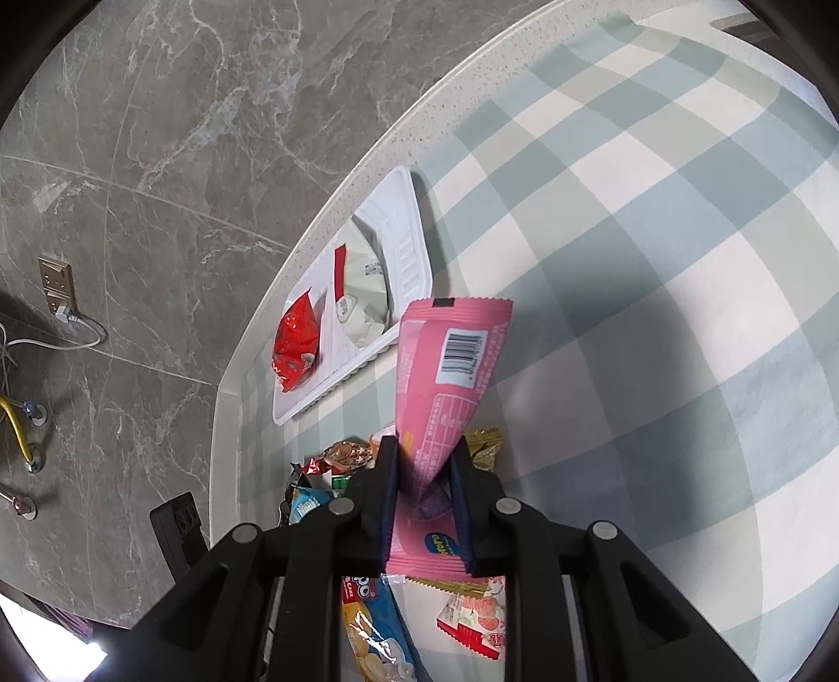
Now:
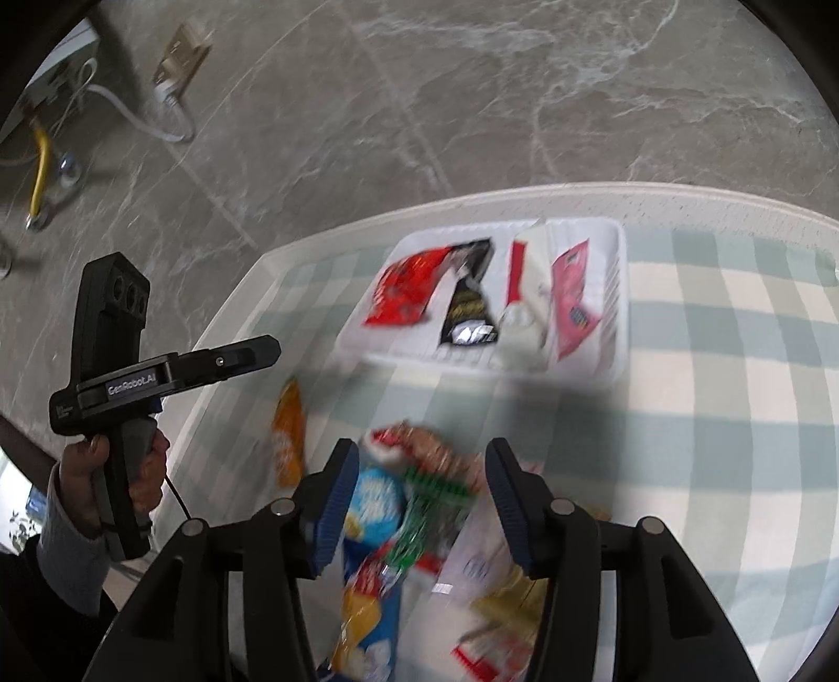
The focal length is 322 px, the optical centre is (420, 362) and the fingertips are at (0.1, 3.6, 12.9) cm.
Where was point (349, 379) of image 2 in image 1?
[298, 436]
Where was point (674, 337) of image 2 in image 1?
[489, 212]
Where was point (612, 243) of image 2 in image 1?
[404, 185]
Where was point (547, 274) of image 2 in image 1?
[370, 252]
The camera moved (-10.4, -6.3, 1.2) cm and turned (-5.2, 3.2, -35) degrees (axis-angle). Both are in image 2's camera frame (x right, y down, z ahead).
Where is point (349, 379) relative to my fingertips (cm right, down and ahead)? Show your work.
Match in image 1: (298, 436)
Lens distortion: too large to triangulate
Estimated depth ~ 34.1 cm
Right of the camera ~ -7.7 cm
Down from the camera ~ 1.8 cm
From the fingertips = (right, down, depth) - fingertips = (-7.7, 1.8, 34.1) - (0.1, 3.6, 12.9) = (-7.8, -1.8, 21.2) cm
If I closed now, would that point be between the fingertips? no
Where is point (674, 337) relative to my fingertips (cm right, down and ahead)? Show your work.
Match in image 1: (489, 212)
Lens distortion: too large to triangulate
Estimated depth ~ 19.8 cm
Right of the camera ~ 20.3 cm
Down from the camera ~ -2.0 cm
From the fingertips = (right, down, depth) - fingertips = (20.3, -2.0, 19.8) - (0.1, 3.6, 12.9) = (20.2, -5.6, 6.9) cm
If I closed now, would that point be between the fingertips? no
